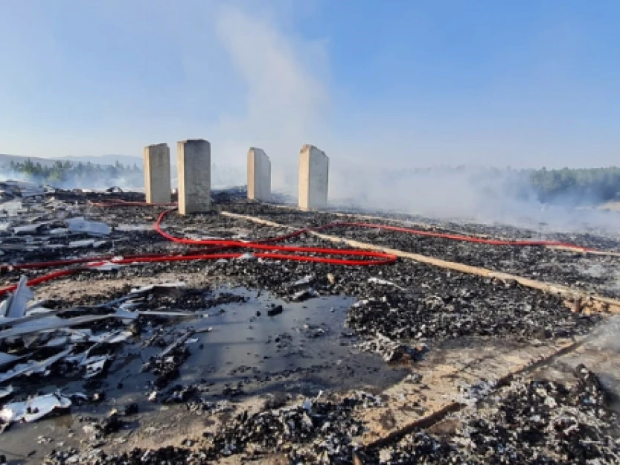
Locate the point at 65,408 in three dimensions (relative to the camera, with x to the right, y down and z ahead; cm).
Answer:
(-160, 116, 254)

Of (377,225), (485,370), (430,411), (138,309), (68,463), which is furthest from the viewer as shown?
(377,225)

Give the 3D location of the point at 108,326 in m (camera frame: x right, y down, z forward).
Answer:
(-1.98, 0.93, 3.79)

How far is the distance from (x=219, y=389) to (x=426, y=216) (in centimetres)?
1375

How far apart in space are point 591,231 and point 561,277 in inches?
356

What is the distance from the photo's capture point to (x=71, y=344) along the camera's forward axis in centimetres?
336

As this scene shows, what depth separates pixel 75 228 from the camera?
9182mm

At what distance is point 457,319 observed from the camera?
4.24 meters

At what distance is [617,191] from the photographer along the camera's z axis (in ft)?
82.8

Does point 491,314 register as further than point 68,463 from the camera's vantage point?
Yes

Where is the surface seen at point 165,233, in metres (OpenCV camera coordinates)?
(-3.50, 0.02, 9.38)

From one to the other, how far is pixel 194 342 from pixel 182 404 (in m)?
1.00

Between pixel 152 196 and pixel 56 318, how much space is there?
1377cm

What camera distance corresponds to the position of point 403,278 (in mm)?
5812

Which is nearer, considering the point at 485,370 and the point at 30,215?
the point at 485,370

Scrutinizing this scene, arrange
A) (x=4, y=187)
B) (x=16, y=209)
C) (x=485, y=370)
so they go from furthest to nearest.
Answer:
(x=4, y=187), (x=16, y=209), (x=485, y=370)

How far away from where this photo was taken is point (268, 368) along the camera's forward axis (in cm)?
320

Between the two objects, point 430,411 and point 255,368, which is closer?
point 430,411

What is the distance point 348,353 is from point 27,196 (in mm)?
18854

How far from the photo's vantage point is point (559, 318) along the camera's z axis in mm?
4370

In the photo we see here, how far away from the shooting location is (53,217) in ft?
38.0

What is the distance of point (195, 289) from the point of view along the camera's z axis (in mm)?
5145

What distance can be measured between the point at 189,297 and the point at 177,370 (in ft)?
5.84
